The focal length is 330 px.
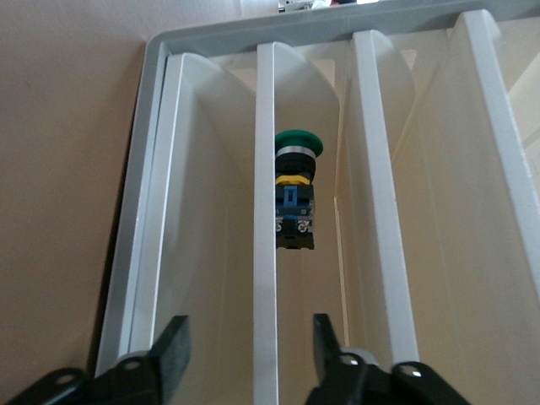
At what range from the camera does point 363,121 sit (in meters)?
0.199

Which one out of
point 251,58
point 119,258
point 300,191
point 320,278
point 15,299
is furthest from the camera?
point 320,278

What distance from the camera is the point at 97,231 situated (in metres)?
0.175

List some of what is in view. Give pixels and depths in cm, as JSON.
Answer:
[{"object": "green-capped button", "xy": [294, 190], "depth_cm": 21.1}]

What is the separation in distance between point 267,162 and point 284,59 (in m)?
0.091

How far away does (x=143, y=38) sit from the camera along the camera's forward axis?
9.00 inches

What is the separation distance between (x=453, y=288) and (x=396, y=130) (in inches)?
6.19

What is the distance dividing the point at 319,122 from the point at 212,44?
11.9cm

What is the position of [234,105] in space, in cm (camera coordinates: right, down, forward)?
(-3.3, -8.8, 28.3)

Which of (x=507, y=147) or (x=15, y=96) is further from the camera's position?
(x=507, y=147)

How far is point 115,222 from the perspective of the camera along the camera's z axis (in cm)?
19.1

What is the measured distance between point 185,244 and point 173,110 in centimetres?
9.2

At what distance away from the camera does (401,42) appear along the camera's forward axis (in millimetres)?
235

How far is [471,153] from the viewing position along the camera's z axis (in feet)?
0.653

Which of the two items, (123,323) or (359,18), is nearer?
(123,323)

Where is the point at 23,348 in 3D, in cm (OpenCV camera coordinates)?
(-9.9, 5.6, 12.8)

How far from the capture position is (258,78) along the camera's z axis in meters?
0.222

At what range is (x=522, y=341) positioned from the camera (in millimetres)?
158
